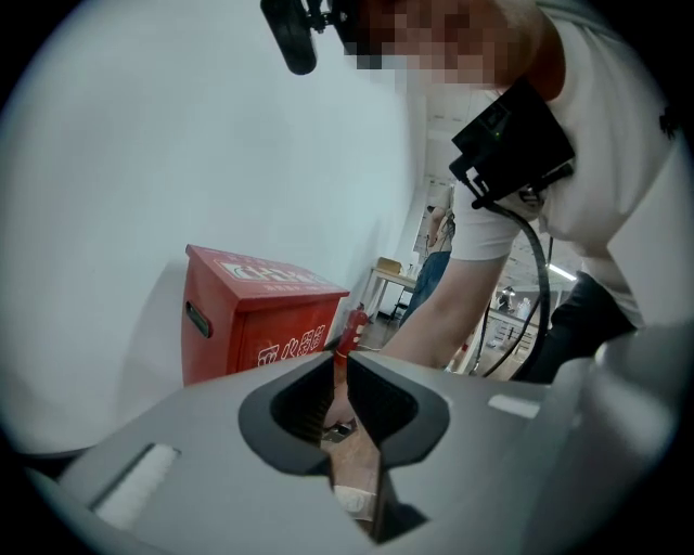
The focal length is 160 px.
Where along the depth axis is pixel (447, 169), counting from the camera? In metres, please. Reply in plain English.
The scene depth at pixel (447, 169) is 2.0 m.
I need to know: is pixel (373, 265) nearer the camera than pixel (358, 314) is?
No
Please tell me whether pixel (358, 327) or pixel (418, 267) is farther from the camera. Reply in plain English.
Comparing pixel (418, 267) and pixel (358, 327), the more distant object is pixel (418, 267).
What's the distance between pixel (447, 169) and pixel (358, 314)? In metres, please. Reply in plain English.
Straight-line distance, pixel (447, 169) to pixel (358, 314): 2.6 m.
